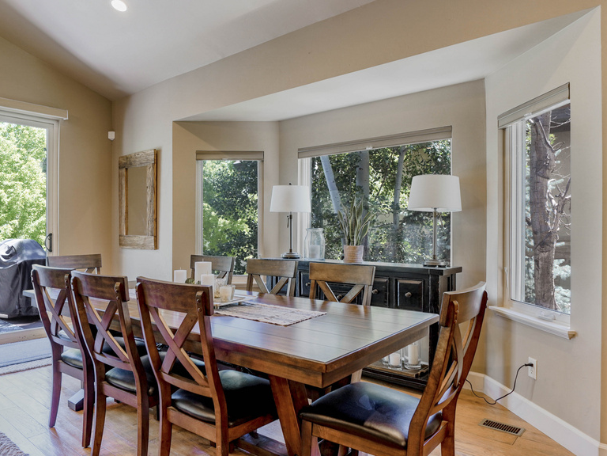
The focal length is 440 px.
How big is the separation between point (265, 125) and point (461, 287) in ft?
7.89

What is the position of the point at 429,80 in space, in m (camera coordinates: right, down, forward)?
(0.91, -1.07, 3.26)

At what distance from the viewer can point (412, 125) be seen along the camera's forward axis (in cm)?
361

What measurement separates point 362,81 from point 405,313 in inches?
72.4

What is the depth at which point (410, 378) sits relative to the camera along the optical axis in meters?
3.18

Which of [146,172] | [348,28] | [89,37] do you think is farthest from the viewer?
[146,172]

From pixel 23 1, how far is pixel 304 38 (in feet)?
8.14

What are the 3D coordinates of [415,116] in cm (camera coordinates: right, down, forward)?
(89, -89, 360)

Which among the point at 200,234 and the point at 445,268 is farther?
the point at 200,234

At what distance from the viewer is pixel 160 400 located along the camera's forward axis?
1.75 metres

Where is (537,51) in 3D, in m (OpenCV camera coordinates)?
(1.36, -1.03, 2.68)

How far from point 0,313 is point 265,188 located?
9.66 feet

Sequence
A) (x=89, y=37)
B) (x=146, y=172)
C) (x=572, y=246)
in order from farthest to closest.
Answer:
(x=146, y=172), (x=89, y=37), (x=572, y=246)

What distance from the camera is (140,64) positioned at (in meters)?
4.21

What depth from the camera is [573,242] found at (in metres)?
2.41

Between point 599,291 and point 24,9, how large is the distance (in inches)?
186

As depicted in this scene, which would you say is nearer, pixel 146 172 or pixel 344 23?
pixel 344 23

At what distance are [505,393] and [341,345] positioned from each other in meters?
1.96

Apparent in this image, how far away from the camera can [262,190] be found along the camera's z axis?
4495 millimetres

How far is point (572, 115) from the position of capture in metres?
2.44

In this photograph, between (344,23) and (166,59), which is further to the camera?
(166,59)

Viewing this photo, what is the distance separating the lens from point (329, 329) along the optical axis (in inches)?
72.2

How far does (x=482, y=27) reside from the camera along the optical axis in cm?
255
